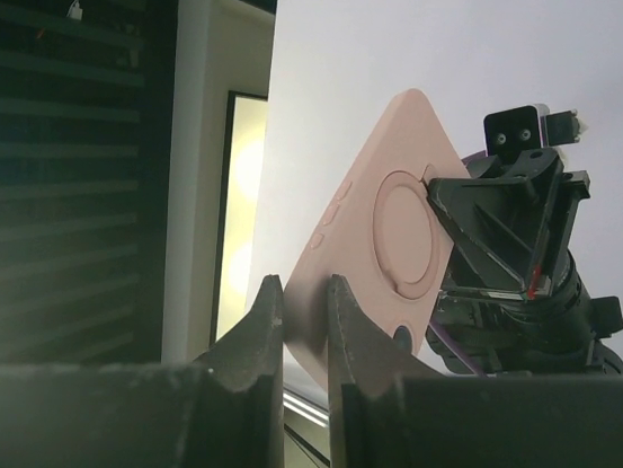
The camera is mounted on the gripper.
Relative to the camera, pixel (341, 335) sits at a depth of 0.3 feet.
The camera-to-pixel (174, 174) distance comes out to 7.4 feet.
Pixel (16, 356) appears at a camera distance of 6.1 feet.
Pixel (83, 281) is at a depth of 6.6 feet.
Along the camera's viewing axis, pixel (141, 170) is 6.9 feet out.
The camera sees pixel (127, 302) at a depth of 7.3 feet.
